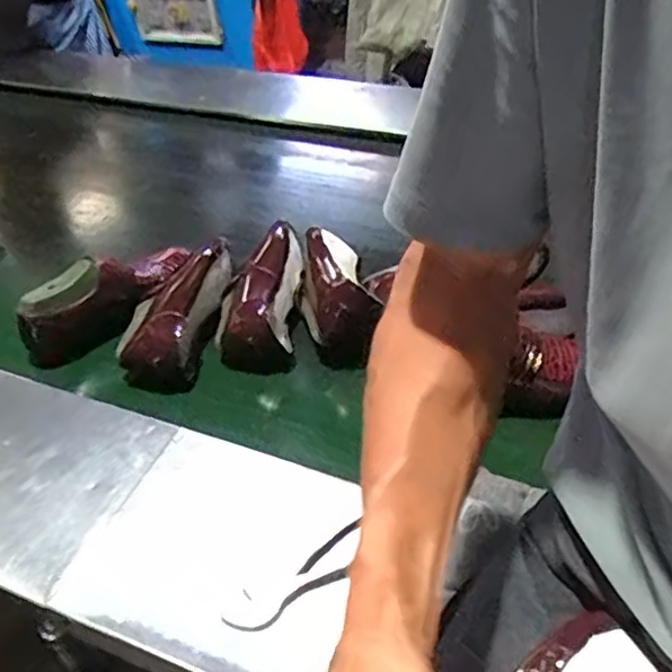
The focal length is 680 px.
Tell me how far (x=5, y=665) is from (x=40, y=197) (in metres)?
0.886

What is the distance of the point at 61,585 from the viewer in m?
0.626

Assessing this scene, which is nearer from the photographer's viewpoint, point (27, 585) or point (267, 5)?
point (27, 585)

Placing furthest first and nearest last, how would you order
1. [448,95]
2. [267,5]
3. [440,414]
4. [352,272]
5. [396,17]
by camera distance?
[267,5] → [396,17] → [352,272] → [440,414] → [448,95]

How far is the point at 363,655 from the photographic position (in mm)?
303

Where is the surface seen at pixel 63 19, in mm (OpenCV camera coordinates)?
(-760, -883, 1899)

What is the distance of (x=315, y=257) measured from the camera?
0.921 metres

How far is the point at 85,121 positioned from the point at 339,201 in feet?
2.916

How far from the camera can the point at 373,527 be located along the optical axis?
350mm

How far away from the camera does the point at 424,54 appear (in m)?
1.641

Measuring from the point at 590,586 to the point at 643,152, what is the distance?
25.4 centimetres

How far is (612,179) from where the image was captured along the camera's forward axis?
27.8 cm

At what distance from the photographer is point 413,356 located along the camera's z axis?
402 mm

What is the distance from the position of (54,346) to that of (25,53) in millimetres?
1331

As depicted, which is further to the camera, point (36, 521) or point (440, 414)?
point (36, 521)

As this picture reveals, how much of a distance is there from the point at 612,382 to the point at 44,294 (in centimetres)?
73.6

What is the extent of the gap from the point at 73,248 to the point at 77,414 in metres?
0.820

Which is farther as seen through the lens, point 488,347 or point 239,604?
point 239,604

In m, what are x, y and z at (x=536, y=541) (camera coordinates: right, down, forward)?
(0.126, 0.130, 0.430)

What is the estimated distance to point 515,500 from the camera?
0.620 meters

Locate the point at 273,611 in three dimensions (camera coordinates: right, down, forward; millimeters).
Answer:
(-55, 244, 602)

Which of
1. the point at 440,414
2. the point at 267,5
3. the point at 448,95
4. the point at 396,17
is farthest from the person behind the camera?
the point at 267,5

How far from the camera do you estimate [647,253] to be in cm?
27.6
